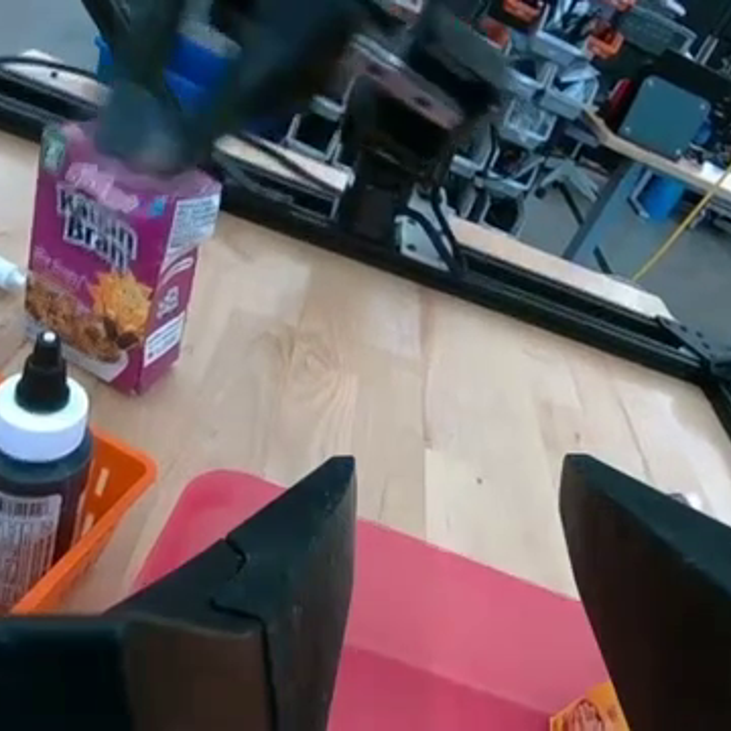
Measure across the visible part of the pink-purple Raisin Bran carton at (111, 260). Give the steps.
Real size ≈ 7.7 cm
Opposite edges: (33, 239), (191, 283)
Apparent size = √((191 - 33)² + (283 - 239)²) = 164 px
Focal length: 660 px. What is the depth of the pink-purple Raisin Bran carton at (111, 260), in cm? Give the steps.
Distance = focal length · real size / apparent size = 660 · 7.7 / 164 = 31.0 cm
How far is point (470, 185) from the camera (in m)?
2.210
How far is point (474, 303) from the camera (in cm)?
59.6
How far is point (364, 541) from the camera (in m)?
0.262
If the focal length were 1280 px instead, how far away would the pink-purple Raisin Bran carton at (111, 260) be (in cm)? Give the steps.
Distance = focal length · real size / apparent size = 1280 · 7.7 / 164 = 60.1 cm
